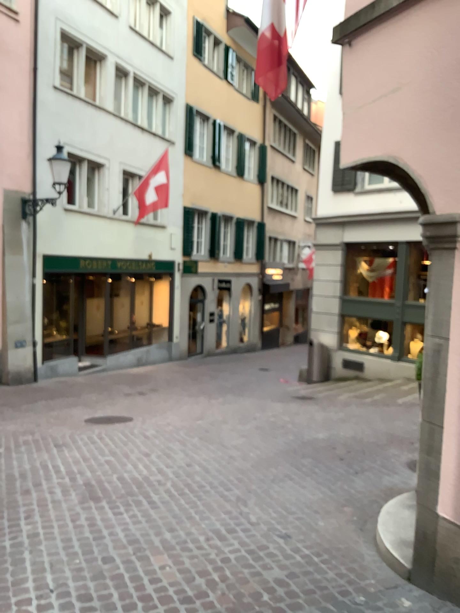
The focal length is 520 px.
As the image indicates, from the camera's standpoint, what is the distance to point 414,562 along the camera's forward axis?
3240mm

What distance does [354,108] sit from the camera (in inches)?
147

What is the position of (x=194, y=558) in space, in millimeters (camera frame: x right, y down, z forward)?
(-242, 1662, 3404)

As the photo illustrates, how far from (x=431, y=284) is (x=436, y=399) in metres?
0.67

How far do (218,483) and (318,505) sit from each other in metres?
0.93

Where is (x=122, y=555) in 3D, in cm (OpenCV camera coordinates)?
(-71, 164, 339)

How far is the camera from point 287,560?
3.44 meters

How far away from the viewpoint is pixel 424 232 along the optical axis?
3.02 m

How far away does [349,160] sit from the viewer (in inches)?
145

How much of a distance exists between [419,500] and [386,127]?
2380 mm

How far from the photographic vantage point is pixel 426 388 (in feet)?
10.2

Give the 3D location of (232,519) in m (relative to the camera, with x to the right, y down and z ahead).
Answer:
(0.01, 1.66, 4.00)

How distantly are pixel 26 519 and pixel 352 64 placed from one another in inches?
161

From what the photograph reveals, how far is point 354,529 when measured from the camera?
3947 mm

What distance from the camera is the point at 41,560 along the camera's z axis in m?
3.30

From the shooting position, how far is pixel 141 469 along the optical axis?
4.97 meters

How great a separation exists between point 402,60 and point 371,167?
679 mm
